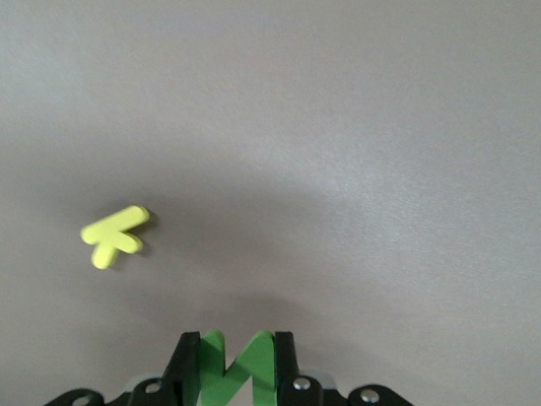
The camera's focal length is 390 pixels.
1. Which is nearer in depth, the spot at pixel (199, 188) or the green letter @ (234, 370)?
The green letter @ (234, 370)
